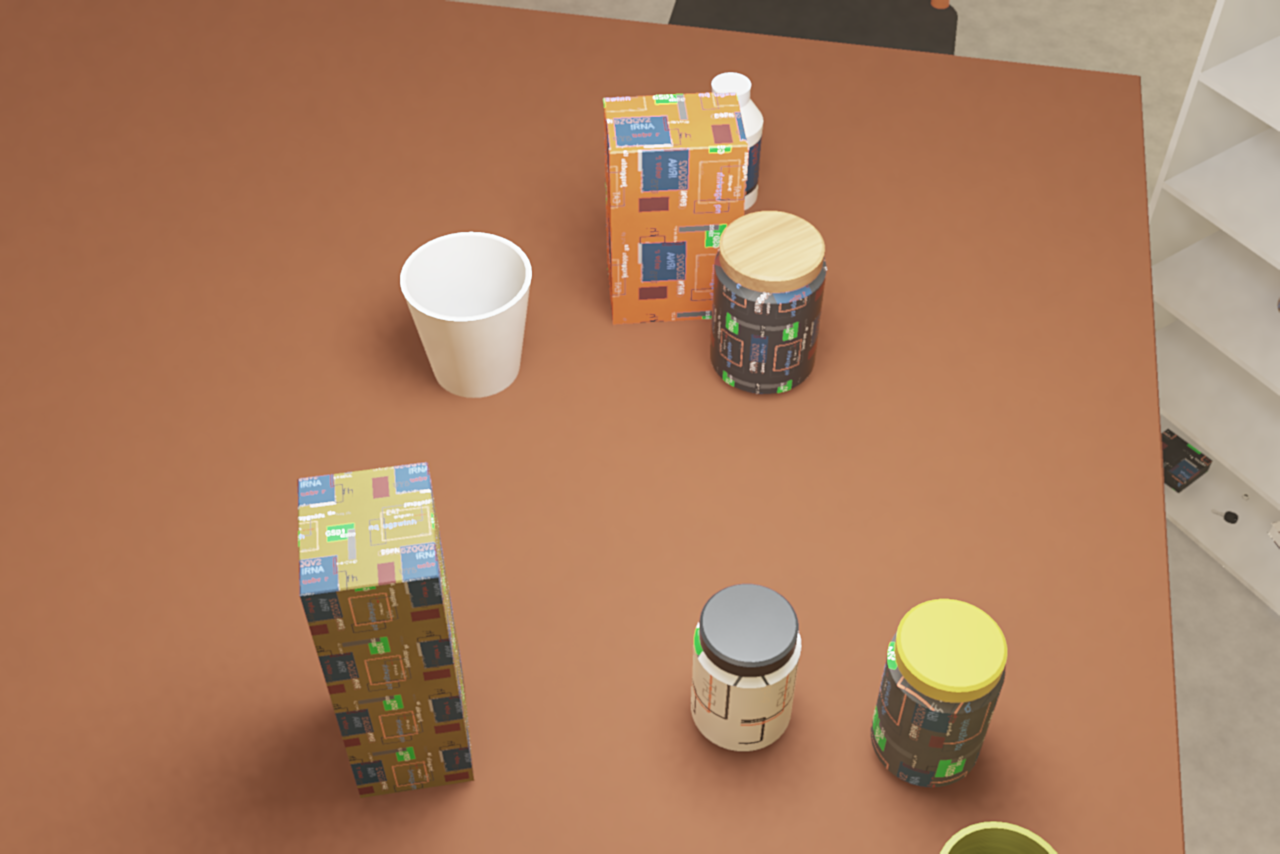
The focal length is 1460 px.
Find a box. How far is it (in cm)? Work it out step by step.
Position in the image: (670, 200)
Edge pixels: (675, 95), (680, 320)
Size in the image = sqrt((680 - 675)**2 + (320 - 95)**2) = 225 px
Real size ~ 17.3 cm
Depth = focal length * real size / size in the image = 1460 * 17.3 / 225 = 112.3 cm
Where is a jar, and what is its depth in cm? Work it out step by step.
Position in the image: (767, 302)
Edge pixels: (754, 392), (777, 212)
Size in the image = sqrt((777 - 754)**2 + (392 - 212)**2) = 181 px
Real size ~ 13.0 cm
Depth = focal length * real size / size in the image = 1460 * 13.0 / 181 = 104.9 cm
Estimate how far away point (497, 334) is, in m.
1.013
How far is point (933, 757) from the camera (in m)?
0.825
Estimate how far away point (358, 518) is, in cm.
73.1
